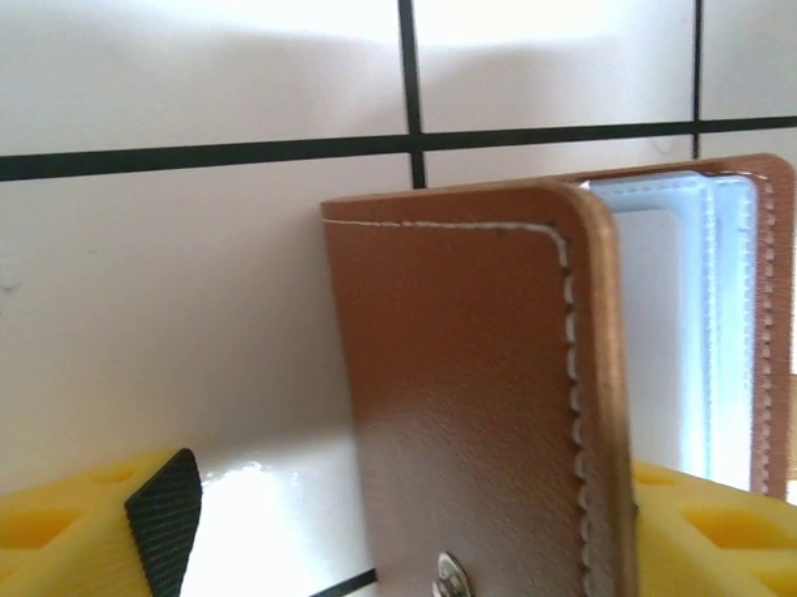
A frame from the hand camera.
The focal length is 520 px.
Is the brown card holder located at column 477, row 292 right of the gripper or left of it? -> right
